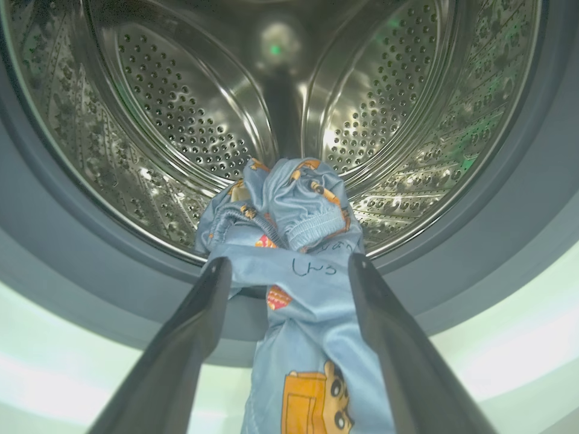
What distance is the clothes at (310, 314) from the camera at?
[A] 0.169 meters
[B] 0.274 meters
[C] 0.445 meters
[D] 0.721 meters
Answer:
A
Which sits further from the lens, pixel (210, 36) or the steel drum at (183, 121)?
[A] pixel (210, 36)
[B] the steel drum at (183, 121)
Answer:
B
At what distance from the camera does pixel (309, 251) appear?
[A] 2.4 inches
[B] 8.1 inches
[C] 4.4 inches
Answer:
B
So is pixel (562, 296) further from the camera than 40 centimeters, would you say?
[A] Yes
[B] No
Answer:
B
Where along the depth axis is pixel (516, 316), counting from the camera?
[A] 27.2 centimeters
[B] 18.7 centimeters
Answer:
B
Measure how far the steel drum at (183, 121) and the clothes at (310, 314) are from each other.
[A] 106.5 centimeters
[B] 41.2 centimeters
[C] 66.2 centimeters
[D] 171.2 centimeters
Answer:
B
